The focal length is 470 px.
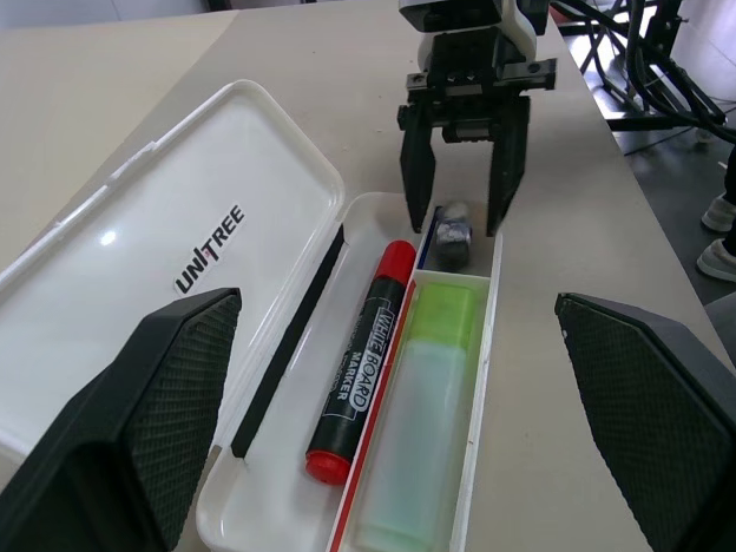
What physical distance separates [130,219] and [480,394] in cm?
14.3

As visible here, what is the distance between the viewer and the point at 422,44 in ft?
0.760

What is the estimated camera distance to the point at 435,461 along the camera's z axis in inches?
6.40

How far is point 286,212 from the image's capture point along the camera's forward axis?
22.5cm

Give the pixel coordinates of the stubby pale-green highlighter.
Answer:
[422, 418]

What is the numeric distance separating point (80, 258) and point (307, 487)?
0.114 meters

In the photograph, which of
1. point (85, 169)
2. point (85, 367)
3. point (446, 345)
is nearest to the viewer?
point (85, 367)

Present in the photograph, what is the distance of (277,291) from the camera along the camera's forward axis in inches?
8.14

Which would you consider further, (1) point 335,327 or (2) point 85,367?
(1) point 335,327

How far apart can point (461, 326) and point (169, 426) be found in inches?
5.74

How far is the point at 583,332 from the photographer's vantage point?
92mm

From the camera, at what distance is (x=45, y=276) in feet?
0.453

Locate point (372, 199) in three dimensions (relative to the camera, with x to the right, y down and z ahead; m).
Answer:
(0.002, -0.046, 0.279)

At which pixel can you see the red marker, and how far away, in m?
[360,347], 0.196 m

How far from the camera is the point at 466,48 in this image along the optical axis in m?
0.216

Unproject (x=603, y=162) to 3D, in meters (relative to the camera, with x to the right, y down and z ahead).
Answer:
(0.155, -0.075, 0.304)

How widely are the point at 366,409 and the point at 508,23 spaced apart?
18.3 cm

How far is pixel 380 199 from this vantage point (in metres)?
0.278

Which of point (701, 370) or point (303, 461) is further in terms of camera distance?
point (303, 461)
